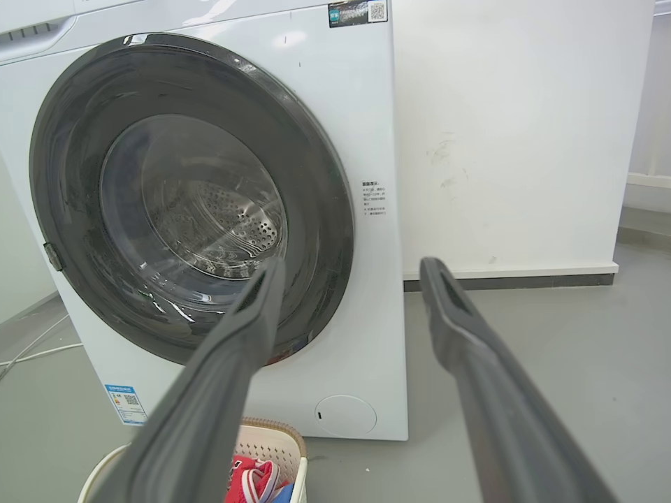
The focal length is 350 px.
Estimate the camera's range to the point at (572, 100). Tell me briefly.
Roughly 88.3 centimeters.
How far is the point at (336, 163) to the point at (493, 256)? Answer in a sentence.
I get 85.3 centimeters.
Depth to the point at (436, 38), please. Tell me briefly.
Roughly 88.2 centimeters from the viewpoint.
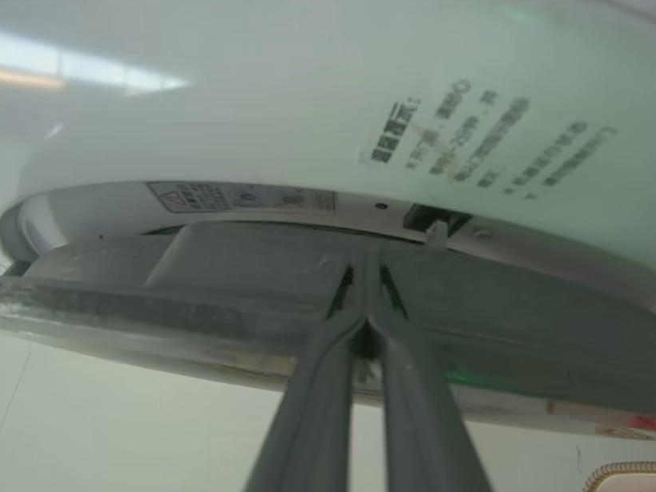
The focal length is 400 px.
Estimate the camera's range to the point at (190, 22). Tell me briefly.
Roughly 7.6 centimeters.
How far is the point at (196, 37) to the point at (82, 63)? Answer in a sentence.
I get 3.2 centimeters.
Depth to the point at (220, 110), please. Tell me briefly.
Roughly 9.7 centimeters from the viewpoint.
